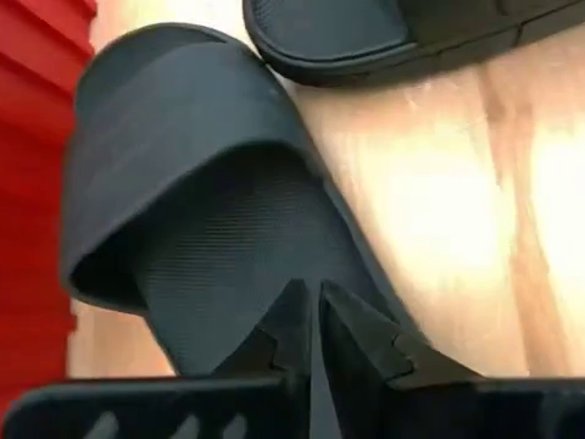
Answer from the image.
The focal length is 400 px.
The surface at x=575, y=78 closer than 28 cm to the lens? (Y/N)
Y
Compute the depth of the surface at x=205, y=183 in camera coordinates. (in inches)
5.7 in
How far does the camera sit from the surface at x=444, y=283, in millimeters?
138 mm
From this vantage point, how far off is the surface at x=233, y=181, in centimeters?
14.6 cm
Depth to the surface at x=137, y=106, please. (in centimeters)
13.5 cm
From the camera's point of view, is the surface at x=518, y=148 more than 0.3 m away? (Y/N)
N
